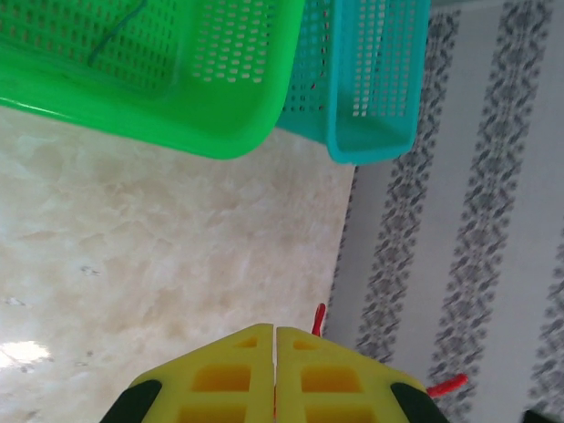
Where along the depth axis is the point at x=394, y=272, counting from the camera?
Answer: It's roughly 655 millimeters from the lens.
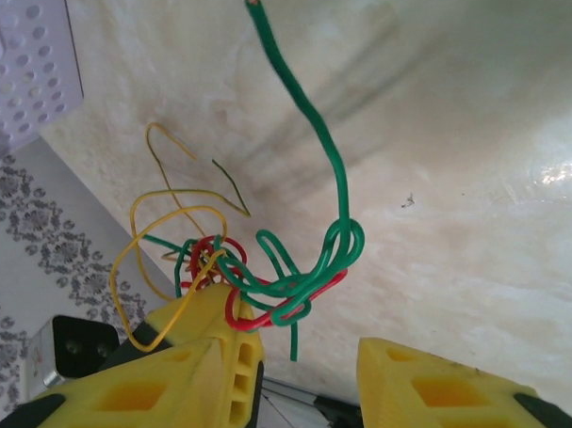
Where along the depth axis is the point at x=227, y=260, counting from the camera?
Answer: It's roughly 167 millimeters from the lens.
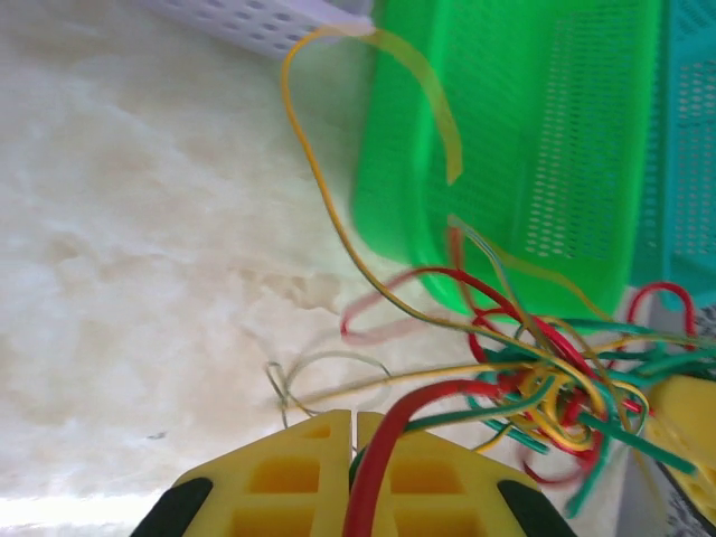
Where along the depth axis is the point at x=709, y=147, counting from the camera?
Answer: It's roughly 567 millimeters from the lens.
